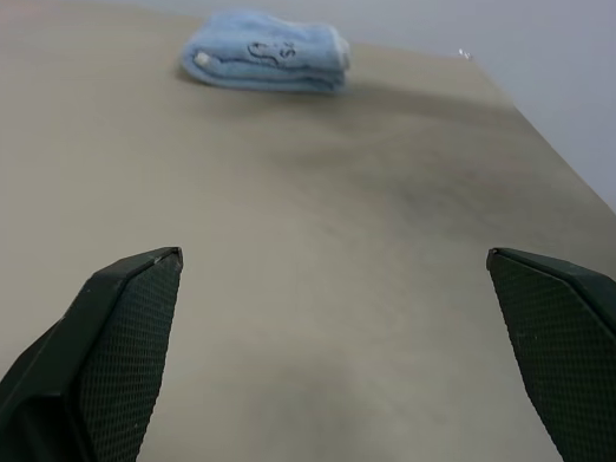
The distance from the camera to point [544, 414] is 0.083 m.
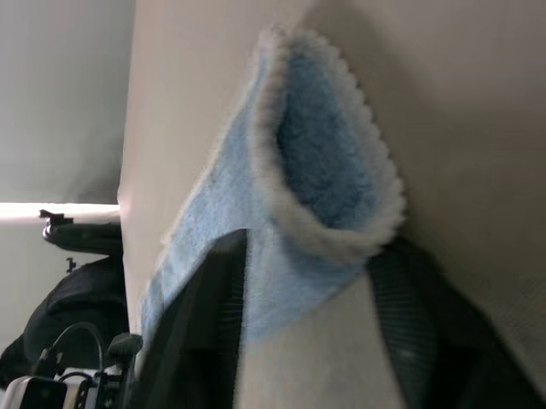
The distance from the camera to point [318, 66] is 0.098 m.
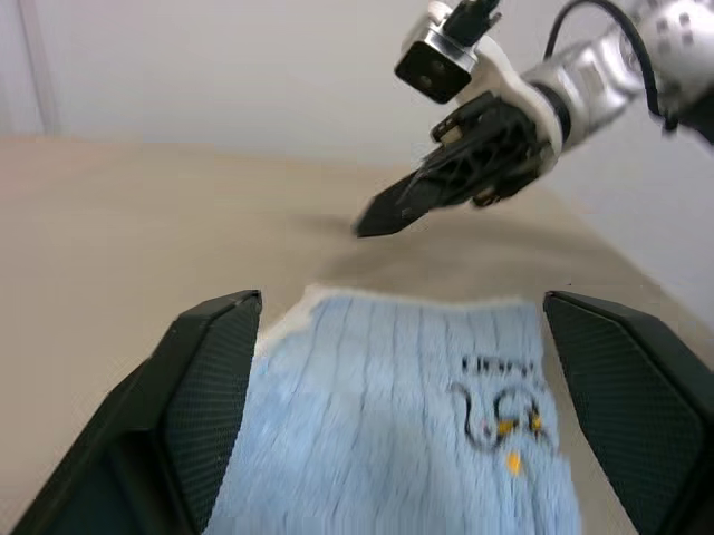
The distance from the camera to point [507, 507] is 0.165 m.
